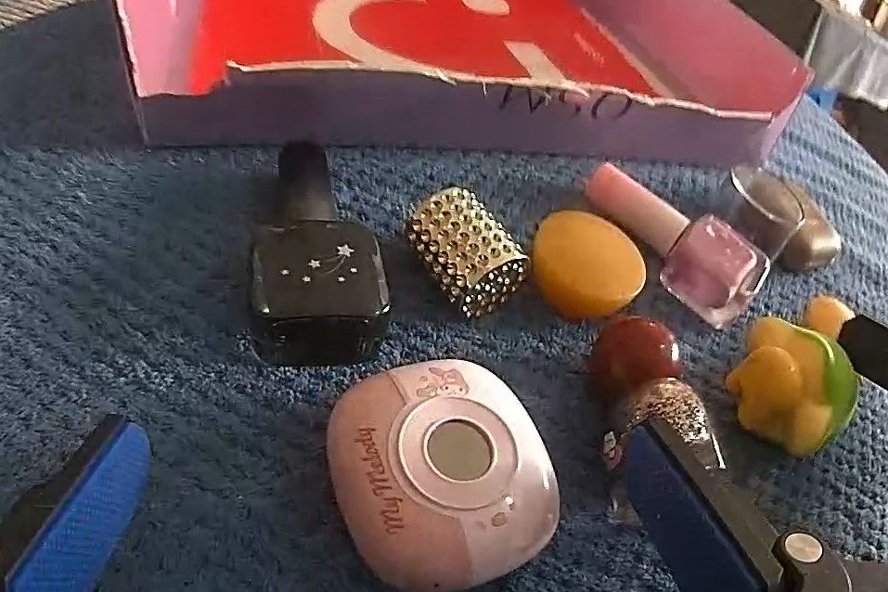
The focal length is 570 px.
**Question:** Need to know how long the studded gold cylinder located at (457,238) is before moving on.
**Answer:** around 3.7 centimeters

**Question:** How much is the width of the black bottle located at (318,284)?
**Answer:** around 3.3 centimeters

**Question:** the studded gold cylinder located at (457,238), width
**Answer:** around 2.4 centimeters

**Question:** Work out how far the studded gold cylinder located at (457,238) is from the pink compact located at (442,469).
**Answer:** around 7.0 centimeters

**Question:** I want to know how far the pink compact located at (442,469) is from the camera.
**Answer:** around 10.6 centimeters

